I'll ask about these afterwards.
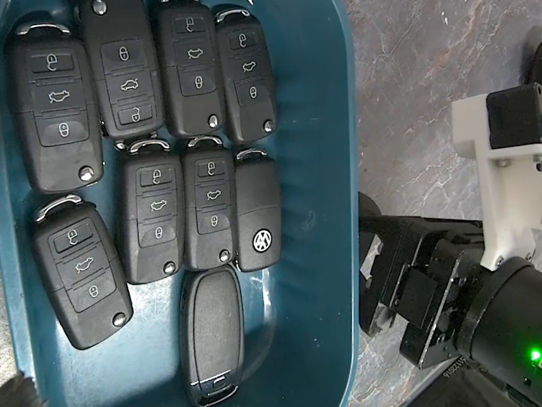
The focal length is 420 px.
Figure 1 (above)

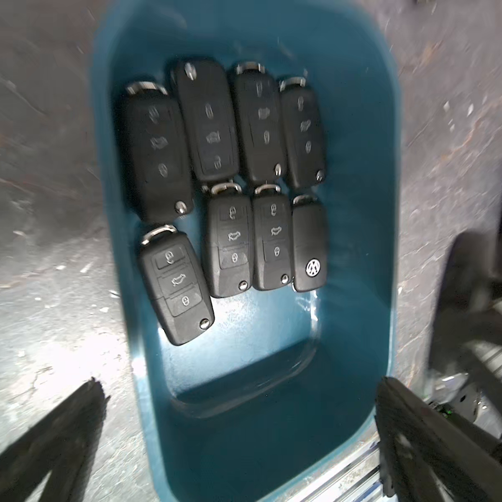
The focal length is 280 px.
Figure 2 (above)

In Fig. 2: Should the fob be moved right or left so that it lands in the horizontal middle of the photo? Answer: right
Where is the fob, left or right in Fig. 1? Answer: left
